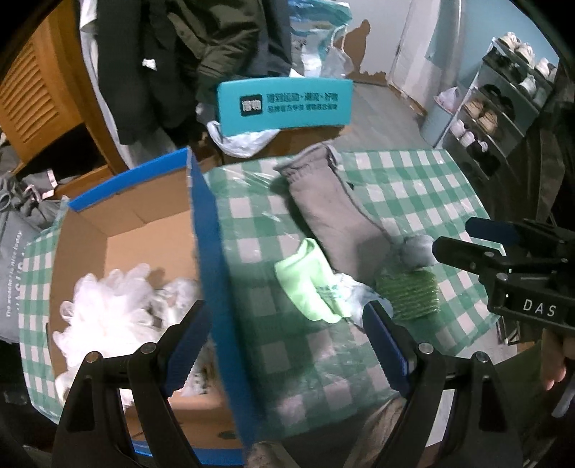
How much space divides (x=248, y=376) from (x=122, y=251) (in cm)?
27.3

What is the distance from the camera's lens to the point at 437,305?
272 mm

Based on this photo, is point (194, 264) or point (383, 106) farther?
point (383, 106)

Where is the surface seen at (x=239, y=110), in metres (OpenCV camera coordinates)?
(-0.107, -0.302, 0.433)

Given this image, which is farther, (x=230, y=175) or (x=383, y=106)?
(x=383, y=106)

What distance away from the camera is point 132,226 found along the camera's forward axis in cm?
29.7

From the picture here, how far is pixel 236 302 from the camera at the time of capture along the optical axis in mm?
255

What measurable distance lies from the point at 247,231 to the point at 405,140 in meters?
1.22

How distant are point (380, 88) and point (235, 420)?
2.05m

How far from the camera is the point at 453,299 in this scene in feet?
0.94

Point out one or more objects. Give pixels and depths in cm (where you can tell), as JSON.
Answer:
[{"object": "green checked cloth", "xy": [413, 187], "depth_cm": 38.7}, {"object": "cardboard box", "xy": [206, 252]}]

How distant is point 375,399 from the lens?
8.12 inches

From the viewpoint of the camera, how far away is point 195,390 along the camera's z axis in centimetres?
19.8

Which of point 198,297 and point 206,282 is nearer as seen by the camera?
point 206,282

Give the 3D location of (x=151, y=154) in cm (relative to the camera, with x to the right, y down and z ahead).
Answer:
(-47.2, -30.9, 62.5)

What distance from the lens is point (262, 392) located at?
0.21 metres

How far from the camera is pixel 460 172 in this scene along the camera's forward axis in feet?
1.32

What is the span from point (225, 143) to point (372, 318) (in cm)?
50.7
